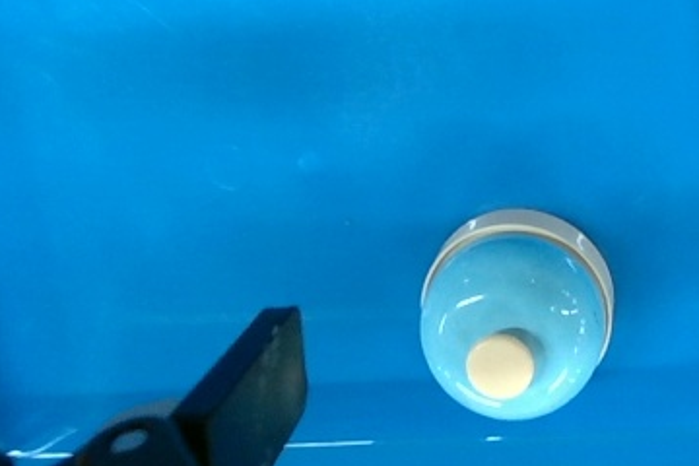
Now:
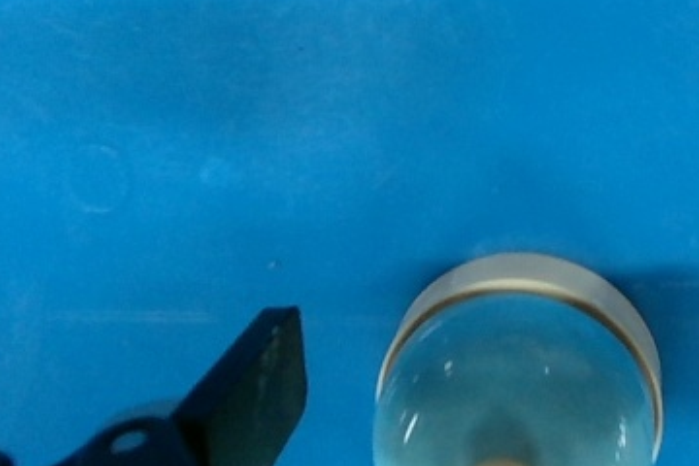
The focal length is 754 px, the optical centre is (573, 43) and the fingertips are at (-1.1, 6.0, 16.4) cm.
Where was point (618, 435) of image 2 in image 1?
[579, 327]
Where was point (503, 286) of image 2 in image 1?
[502, 229]
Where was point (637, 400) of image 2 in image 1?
[593, 305]
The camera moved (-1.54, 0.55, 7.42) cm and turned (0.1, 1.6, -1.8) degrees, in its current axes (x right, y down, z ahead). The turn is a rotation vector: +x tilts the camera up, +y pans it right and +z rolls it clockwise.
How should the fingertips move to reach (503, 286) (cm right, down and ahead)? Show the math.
Same point in image 1: (502, 229)
Lens distortion: small
Without the rotation = (502, 229) rotated by (-0.1, -1.6, 1.8) degrees = (475, 228)
Shift in y = 228 - 286 = -58 px
Pixels from centre = 228 - 43 = 185 px
Depth = (focal length * move down - pixels from centre * move ahead) / shift = (754 * 0.55 - 185 * 7.42) / (-58) = (414.7 - 1372.7) / (-58) = -958 / (-58) = 16.5 cm
Right of the camera = (x - centre x) * depth / focal length = (503 - 573) * 16.5 / 754 = -1.5 cm
Down from the camera = (y - centre y) * depth / focal length = (286 - 43) * 16.5 / 754 = 5.3 cm
Offset = (right, down, depth) - fingertips = (-1.5, 5.3, 16.5) - (-1.1, 6.0, 16.4) = (-0.4, -0.7, 0.1) cm
Would the fingertips close on that exact spot? yes
